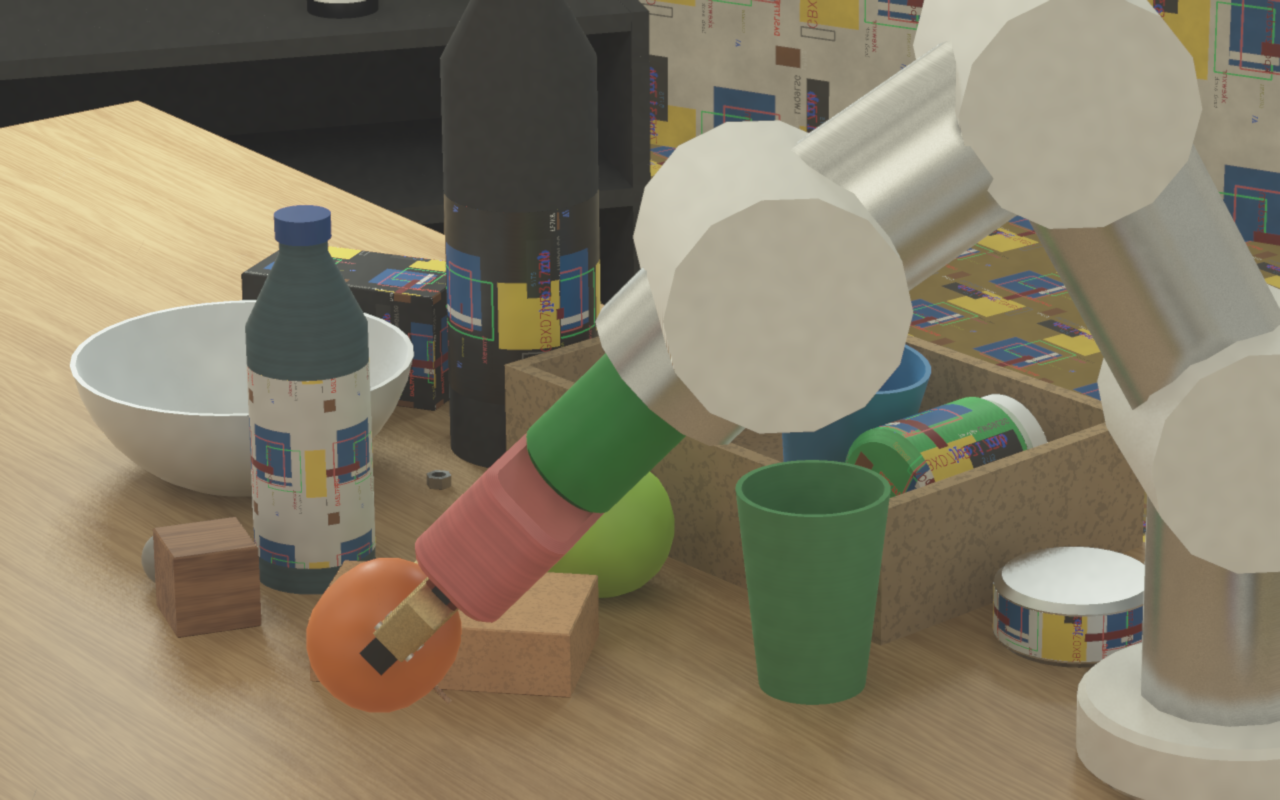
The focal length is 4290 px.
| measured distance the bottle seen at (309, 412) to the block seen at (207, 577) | 0.3 feet. |
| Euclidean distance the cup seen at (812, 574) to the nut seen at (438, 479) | 1.2 feet. |
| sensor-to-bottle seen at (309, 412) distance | 7.4 feet. |
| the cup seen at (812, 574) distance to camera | 6.9 feet. |
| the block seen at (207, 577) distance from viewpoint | 7.3 feet. |
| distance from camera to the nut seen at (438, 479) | 7.9 feet. |
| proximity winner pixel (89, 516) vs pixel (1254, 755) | Pixel (1254, 755). |
